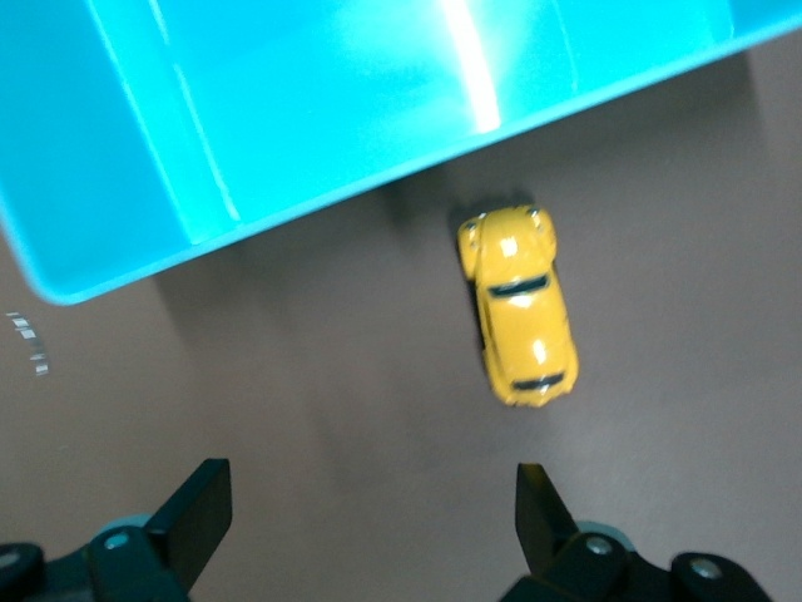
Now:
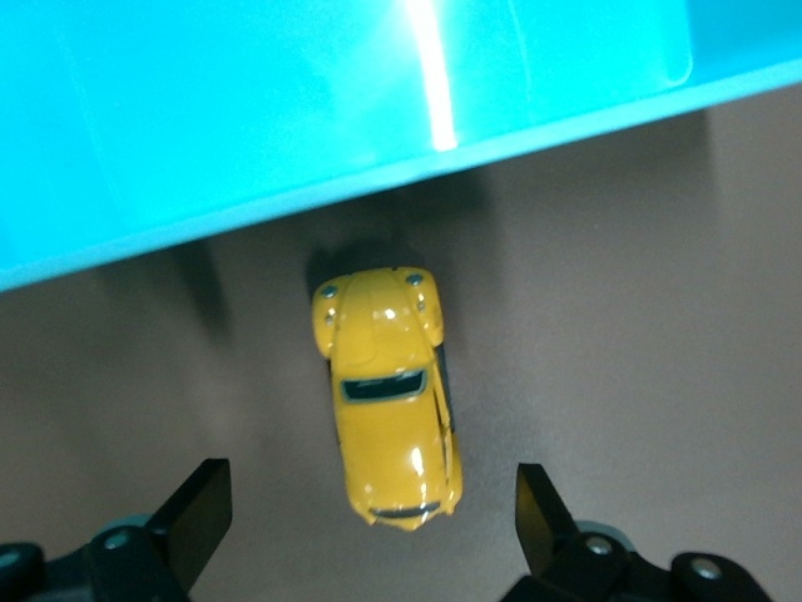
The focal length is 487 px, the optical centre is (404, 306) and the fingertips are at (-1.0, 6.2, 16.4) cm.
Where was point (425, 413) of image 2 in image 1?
[549, 304]
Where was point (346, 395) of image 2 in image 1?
[492, 295]
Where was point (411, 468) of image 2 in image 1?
[541, 345]
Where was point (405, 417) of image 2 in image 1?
[535, 307]
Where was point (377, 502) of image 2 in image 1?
[516, 374]
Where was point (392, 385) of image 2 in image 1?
[524, 287]
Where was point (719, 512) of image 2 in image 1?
[791, 387]
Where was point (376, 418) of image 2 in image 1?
[515, 308]
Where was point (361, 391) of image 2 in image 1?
[502, 293]
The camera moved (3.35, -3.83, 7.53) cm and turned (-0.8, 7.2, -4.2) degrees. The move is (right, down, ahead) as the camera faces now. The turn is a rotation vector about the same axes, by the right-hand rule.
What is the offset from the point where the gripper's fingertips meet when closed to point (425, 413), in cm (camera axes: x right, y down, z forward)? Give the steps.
Same point in image 1: (549, 304)
Lens distortion: small
Without the rotation = (549, 304) rotated by (0.8, -7.2, 4.2) degrees = (485, 305)
Shift in y = 305 - 413 = -108 px
Pixels from centre = 305 - 306 = -1 px
Depth = (focal length * move down - pixels from centre * move ahead) / shift = (487 * (-3.83) - (-1) * 7.53) / (-108) = (-1865.21 - (-7.53)) / (-108) = -1857.68 / (-108) = 17.2 cm
Right of the camera = (x - centre x) * depth / focal length = (425 - 404) * 17.2 / 487 = 0.7 cm
Down from the camera = (y - centre y) * depth / focal length = (413 - 306) * 17.2 / 487 = 3.8 cm
Offset = (right, down, depth) - fingertips = (0.7, 3.8, 17.2) - (-1.0, 6.2, 16.4) = (1.7, -2.4, 0.8) cm
Would the fingertips close on that exact spot? no
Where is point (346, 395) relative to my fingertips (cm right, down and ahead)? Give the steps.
Same point in image 1: (492, 295)
Lens distortion: small
Without the rotation = (492, 295) rotated by (0.8, -7.2, 4.2) degrees = (431, 293)
Shift in y = 293 - 395 = -102 px
Pixels from centre = 293 - 306 = -13 px
Depth = (focal length * move down - pixels from centre * move ahead) / shift = (487 * (-3.83) - (-13) * 7.53) / (-102) = (-1865.21 - (-97.89)) / (-102) = -1767.32 / (-102) = 17.3 cm
Right of the camera = (x - centre x) * depth / focal length = (346 - 404) * 17.3 / 487 = -2.1 cm
Down from the camera = (y - centre y) * depth / focal length = (395 - 306) * 17.3 / 487 = 3.2 cm
Offset = (right, down, depth) - fingertips = (-2.1, 3.2, 17.3) - (-1.0, 6.2, 16.4) = (-1.1, -3.0, 0.9) cm
Would the fingertips close on that exact spot? no
